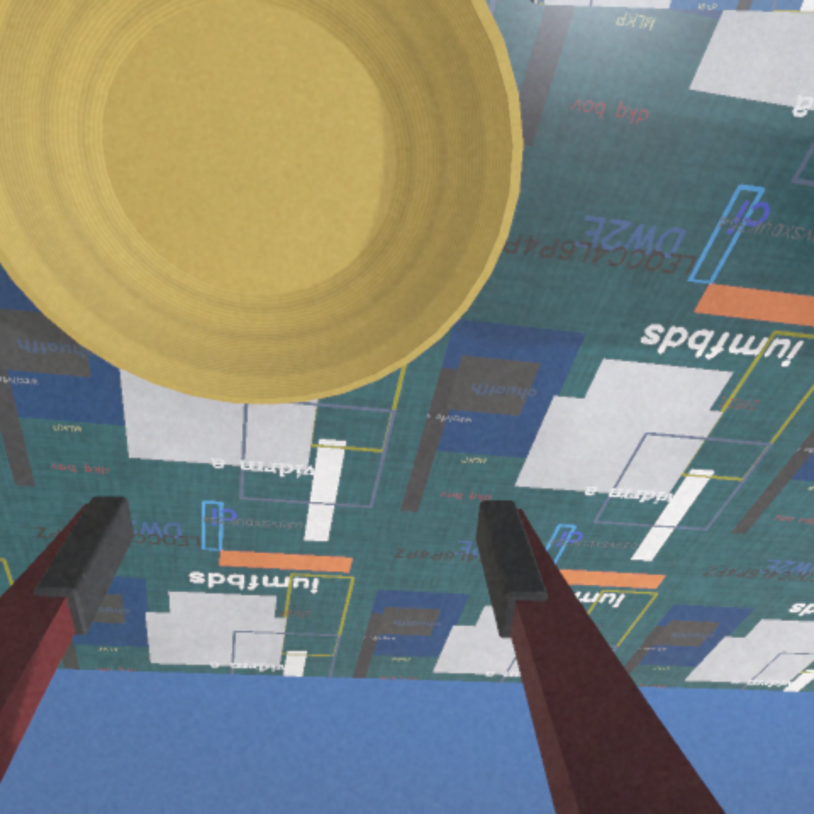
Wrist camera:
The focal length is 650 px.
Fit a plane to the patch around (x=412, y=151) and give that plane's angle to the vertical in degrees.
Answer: 64°
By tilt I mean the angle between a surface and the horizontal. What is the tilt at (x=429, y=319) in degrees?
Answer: 35°
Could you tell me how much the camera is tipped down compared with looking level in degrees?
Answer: 49°
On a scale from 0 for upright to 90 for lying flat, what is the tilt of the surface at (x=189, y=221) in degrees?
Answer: 90°
